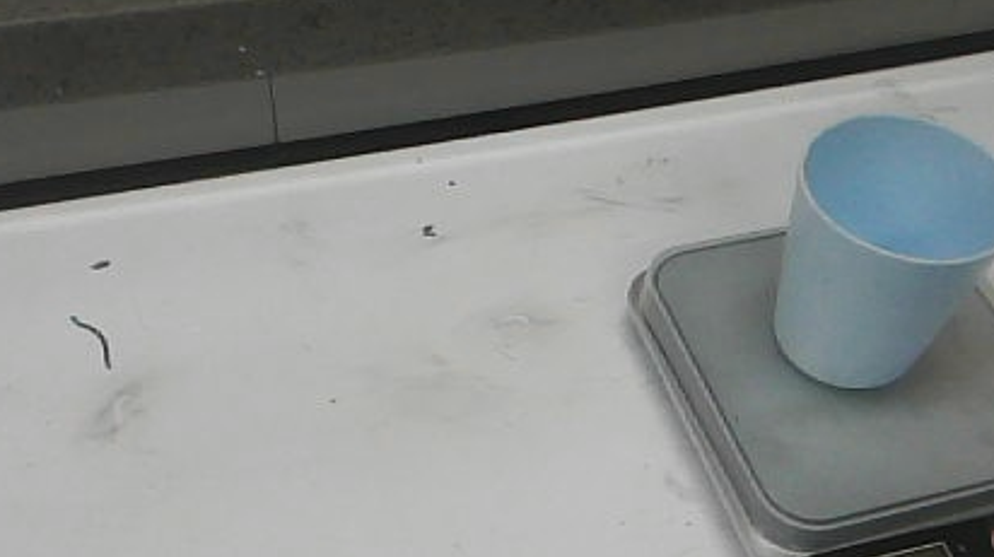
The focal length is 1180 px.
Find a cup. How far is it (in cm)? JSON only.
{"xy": [903, 215], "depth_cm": 44.8}
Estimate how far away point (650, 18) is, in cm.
56.8
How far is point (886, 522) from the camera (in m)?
0.429
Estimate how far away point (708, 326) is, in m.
0.474
